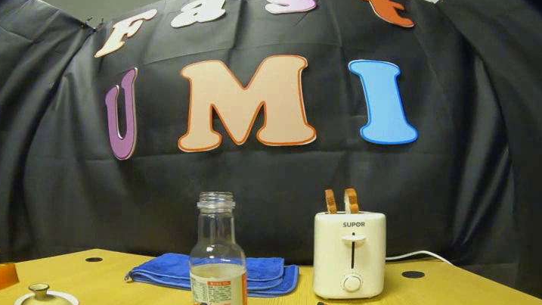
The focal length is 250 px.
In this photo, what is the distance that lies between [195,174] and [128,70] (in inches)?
24.19

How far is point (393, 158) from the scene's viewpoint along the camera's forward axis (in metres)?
0.563

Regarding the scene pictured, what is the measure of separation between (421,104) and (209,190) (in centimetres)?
65.9

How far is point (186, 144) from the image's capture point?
0.669 metres

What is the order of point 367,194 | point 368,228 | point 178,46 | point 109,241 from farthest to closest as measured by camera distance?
point 178,46
point 109,241
point 367,194
point 368,228

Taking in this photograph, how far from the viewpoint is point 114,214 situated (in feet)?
2.189

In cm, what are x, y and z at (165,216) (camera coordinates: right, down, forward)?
(-31.3, 20.4, 64.0)

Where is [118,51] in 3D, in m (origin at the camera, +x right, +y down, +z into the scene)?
(-0.702, -0.605, 0.890)

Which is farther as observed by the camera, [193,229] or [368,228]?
[193,229]

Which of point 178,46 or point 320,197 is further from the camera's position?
point 178,46

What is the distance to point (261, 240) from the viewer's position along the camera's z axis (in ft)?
1.899

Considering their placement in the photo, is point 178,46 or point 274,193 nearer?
point 274,193

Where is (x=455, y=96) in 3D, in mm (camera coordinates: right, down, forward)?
(560, -239, 569)

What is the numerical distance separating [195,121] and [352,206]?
0.501m

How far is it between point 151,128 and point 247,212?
1.434 ft

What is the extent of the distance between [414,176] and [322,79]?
1.263 ft

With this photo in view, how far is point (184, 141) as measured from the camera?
673 millimetres

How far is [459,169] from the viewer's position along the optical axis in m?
0.521

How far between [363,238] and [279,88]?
0.497 metres

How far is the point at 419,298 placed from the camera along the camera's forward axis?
27.3cm

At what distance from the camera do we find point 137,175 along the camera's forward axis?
68.2 cm

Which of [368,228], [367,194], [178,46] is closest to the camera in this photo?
[368,228]

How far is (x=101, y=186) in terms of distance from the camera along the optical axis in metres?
0.697
